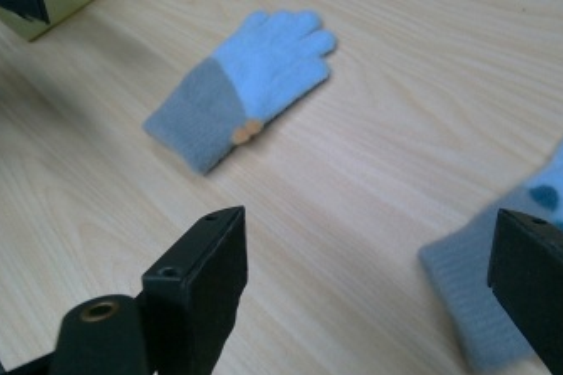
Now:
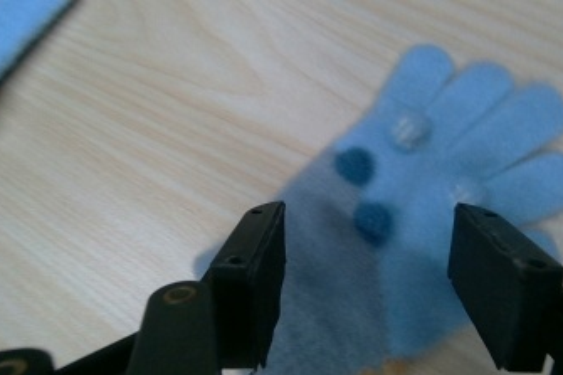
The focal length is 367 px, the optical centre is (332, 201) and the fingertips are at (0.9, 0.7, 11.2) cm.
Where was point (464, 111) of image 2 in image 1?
out of view
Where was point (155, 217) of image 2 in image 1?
[376, 222]
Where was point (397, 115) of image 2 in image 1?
out of view
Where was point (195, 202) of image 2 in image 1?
[409, 215]
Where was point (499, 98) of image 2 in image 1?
out of view
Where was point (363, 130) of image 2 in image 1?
[546, 176]
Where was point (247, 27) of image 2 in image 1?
[448, 106]
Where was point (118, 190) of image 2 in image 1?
[348, 200]
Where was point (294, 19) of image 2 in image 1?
[483, 104]
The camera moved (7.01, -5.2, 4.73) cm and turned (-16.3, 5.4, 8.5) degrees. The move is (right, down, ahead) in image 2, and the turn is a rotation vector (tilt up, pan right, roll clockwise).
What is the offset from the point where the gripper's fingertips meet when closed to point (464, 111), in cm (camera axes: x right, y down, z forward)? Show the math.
In image 1: out of view, so can't triangulate
Estimated depth: about 12.5 cm
Right of the camera = (x - centre x) * depth / focal length = (464 - 332) * 12.5 / 367 = 4.5 cm
Down from the camera = (y - centre y) * depth / focal length = (111 - 201) * 12.5 / 367 = -3.1 cm
From the fingertips = (right, down, depth) - fingertips = (4.5, -3.1, 12.5) - (0.9, 0.7, 11.2) = (3.6, -3.8, 1.3) cm
Between the fingers? no
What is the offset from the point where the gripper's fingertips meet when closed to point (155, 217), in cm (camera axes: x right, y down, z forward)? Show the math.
In image 1: (376, 222)
Lens distortion: small
Corrected for the turn = (376, 222) rotated by (16.3, -5.4, -8.5) degrees = (337, 112)
Disparity in x = 337 - 155 = 182 px
Pixels from centre = 337 - 332 = 5 px
Depth = (focal length * move right - pixels from centre * move ahead) / disparity = (367 * 7.01 - 5 * 4.73) / 182 = (2572.67 - 23.65) / 182 = 2549.02 / 182 = 14.0 cm
Right of the camera = (x - centre x) * depth / focal length = (155 - 332) * 14.0 / 367 = -6.8 cm
Down from the camera = (y - centre y) * depth / focal length = (217 - 201) * 14.0 / 367 = 0.6 cm
From the fingertips = (right, down, depth) - fingertips = (-6.8, 0.6, 14.0) - (0.9, 0.7, 11.2) = (-7.7, -0.1, 2.8) cm
Between the fingers? no
